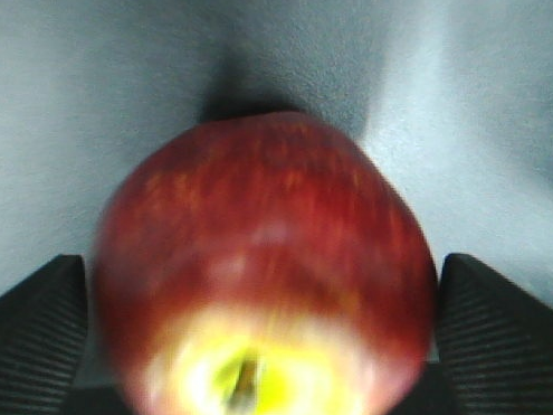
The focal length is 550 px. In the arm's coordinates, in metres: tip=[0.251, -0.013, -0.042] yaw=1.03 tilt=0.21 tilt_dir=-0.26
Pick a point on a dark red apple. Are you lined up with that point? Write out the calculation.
Dark red apple: at (264, 276)
Going straight down, the gripper lands at: (262, 297)
Offset right in the picture ≈ -0.001 m
Offset up in the picture ≈ 0.021 m
Picture right, in the arm's axes = (cos(yaw), sin(yaw)) = (cos(1.03), sin(1.03)) = (0.515, 0.857)
Picture up, in the arm's axes = (-sin(yaw), cos(yaw)) = (-0.857, 0.515)
Move = offset right × picture right + offset up × picture up = -0.001 × (0.515, 0.857) + 0.021 × (-0.857, 0.515) = (-0.019, 0.010) m
New position = tip + move = (0.251, -0.013) + (-0.019, 0.010) = (0.232, -0.003) m
Distance to move = √((-0.019)² + 0.010²) = 0.021 m
Lined up (within 0.02 m)? 0.021 ≥ 0.02, so no
